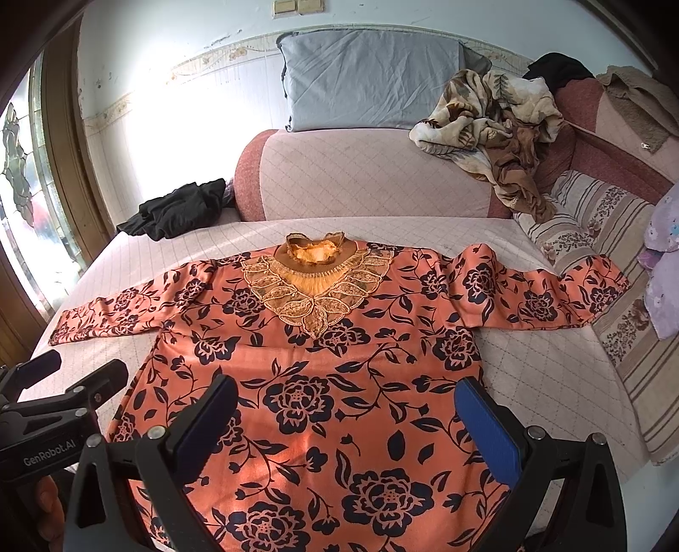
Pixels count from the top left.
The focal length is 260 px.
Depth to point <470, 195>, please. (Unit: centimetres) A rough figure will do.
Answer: ~62 centimetres
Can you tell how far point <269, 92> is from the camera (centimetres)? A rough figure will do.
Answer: ~69 centimetres
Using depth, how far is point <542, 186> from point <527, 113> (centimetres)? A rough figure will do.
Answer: ~22 centimetres
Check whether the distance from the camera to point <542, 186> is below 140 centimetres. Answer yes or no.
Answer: Yes
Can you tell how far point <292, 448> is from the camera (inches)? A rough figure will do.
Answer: ~9 inches
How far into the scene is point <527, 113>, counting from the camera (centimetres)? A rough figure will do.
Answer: ~42 centimetres
